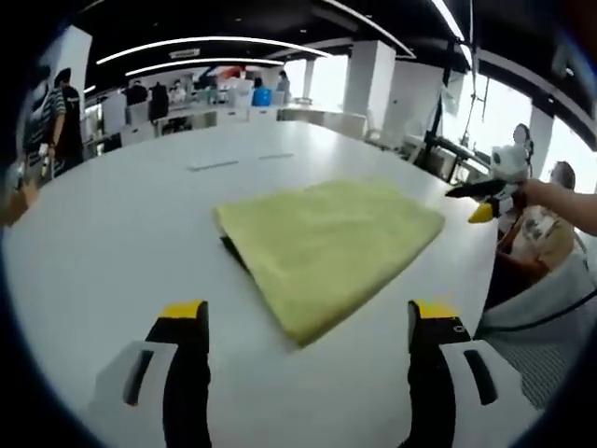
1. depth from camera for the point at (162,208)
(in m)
0.276 metres
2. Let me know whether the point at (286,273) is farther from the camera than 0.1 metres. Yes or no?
yes
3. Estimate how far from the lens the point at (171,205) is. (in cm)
28.6 centimetres
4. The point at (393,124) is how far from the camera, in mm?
3937 millimetres
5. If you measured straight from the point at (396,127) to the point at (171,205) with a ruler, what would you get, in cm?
480.7 centimetres
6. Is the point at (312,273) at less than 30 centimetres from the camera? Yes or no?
yes
